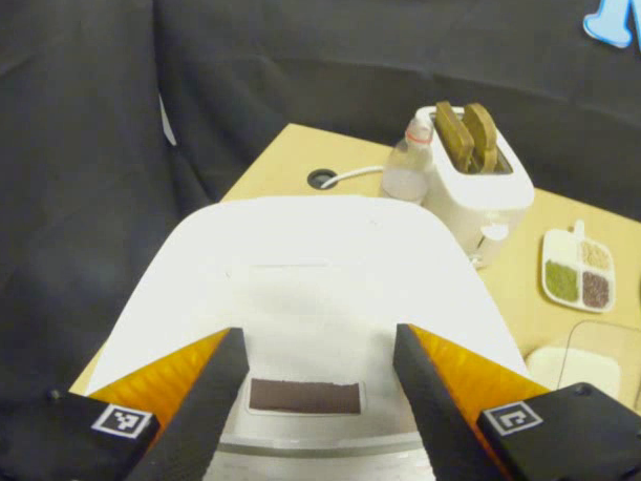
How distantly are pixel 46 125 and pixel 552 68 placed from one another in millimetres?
1041

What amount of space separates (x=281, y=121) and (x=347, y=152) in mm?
209

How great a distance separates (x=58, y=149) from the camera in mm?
531

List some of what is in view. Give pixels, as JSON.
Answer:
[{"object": "white rice cooker", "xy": [305, 273]}]

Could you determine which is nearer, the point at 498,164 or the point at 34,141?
the point at 498,164

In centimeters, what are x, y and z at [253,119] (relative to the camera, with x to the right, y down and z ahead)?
(-17.3, -34.6, 79.0)

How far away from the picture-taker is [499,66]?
1.663 feet

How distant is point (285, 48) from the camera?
0.60 meters

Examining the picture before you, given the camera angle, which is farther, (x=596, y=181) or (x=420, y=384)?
(x=596, y=181)

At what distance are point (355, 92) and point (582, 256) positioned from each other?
2.008ft

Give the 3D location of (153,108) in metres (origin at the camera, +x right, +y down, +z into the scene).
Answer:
(-0.436, -0.370, 0.726)

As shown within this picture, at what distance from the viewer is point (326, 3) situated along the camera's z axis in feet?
1.61

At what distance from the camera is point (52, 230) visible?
59.3cm

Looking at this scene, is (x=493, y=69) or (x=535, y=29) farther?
(x=493, y=69)

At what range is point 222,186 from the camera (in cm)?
104.3

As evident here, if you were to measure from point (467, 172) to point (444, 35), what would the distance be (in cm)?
33.8

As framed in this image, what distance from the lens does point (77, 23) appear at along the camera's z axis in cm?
40.7

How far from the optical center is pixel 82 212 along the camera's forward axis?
65.4cm
